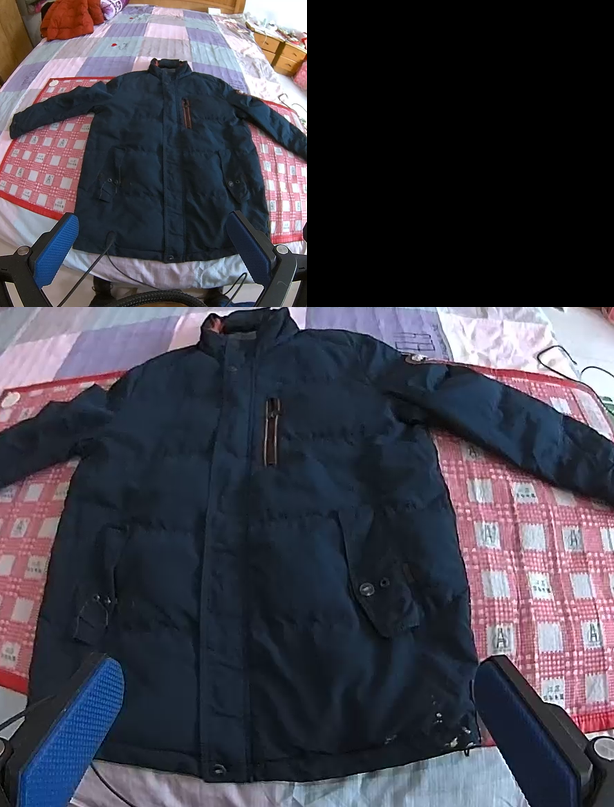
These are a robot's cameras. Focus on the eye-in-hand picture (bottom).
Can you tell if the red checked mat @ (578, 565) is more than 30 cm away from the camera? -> Yes.
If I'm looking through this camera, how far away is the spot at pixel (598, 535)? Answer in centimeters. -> The camera is 57.4 cm from the spot at pixel (598, 535).
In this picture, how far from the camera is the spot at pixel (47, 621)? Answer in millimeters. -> Somewhere near 561 mm.
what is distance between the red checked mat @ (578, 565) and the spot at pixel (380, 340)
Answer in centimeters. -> They're about 57.2 cm apart.
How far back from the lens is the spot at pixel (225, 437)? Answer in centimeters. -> Approximately 67.5 cm.
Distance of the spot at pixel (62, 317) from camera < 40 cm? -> No.
